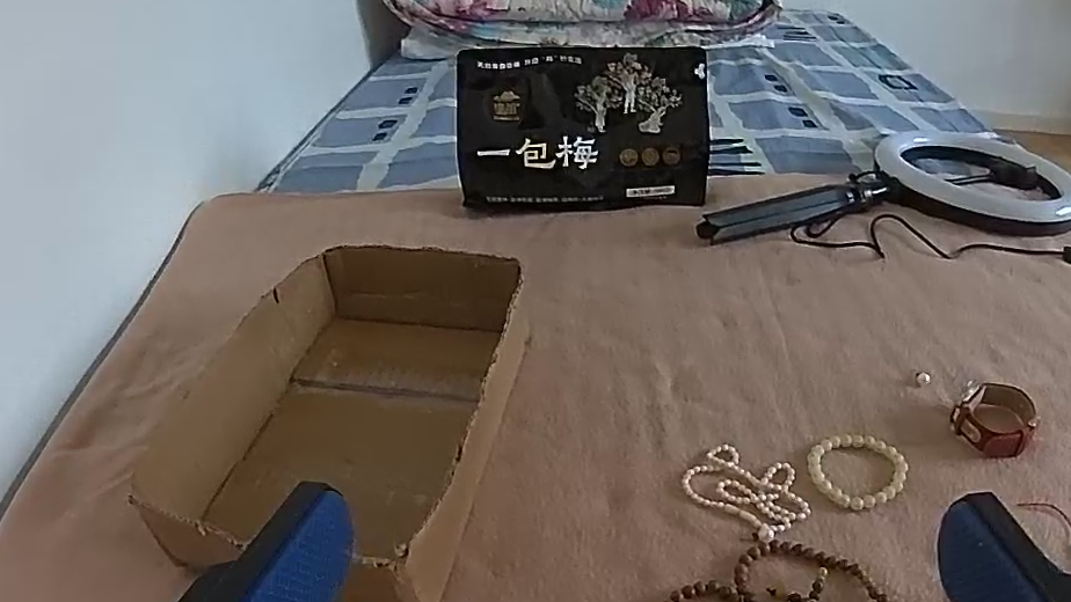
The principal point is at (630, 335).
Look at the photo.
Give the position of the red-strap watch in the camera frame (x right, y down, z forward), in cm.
23.7, 8.8, 43.2
